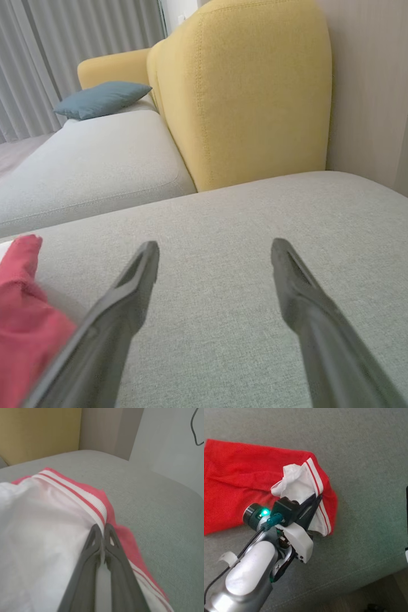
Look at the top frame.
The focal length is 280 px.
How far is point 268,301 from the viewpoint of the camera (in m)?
0.257

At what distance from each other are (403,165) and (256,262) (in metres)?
0.383

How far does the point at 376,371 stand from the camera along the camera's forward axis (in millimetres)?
57

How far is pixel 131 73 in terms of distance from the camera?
2677 millimetres

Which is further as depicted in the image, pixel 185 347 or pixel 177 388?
pixel 185 347

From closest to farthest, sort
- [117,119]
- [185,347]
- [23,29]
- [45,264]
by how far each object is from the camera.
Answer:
[185,347], [45,264], [117,119], [23,29]

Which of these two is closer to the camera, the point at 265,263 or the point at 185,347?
the point at 185,347

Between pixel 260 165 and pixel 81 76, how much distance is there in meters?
2.638

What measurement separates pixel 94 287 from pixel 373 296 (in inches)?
11.15

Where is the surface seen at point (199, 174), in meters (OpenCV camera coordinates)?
(-0.012, -0.069, 0.678)

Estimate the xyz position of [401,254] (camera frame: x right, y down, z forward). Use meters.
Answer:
(0.213, 0.054, 0.290)

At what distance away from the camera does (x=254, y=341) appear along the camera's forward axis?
225 mm

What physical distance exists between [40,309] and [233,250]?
0.670 feet

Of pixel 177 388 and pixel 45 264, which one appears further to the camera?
pixel 45 264

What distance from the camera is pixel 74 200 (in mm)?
654

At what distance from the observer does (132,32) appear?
3.340 metres

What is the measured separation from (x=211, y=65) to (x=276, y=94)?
14.0 centimetres

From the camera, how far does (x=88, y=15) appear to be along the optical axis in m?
3.194

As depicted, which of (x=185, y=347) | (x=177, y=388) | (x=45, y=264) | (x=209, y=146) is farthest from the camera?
(x=209, y=146)

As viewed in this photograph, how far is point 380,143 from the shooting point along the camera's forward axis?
52.2cm

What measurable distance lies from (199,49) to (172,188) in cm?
29.8

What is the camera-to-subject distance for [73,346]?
2.47 inches

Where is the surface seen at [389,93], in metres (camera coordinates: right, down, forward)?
(0.319, -0.190, 0.480)
